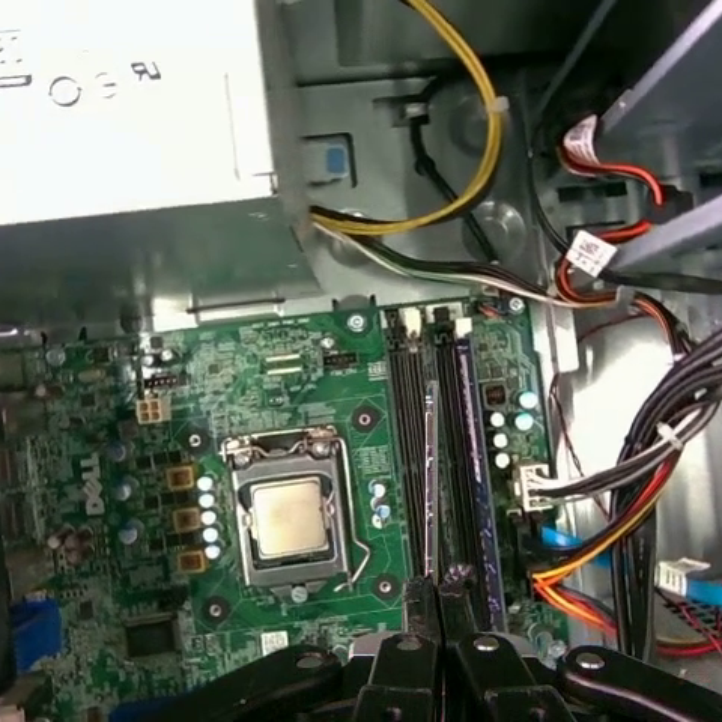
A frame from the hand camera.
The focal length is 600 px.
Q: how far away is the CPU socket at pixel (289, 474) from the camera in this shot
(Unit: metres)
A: About 0.259 m.
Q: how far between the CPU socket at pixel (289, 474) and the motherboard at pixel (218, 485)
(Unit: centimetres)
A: It's about 3.1 cm.
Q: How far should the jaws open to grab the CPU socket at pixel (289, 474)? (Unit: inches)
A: 1.9 in
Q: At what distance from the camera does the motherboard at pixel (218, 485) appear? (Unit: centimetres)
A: Estimated at 26.0 cm.
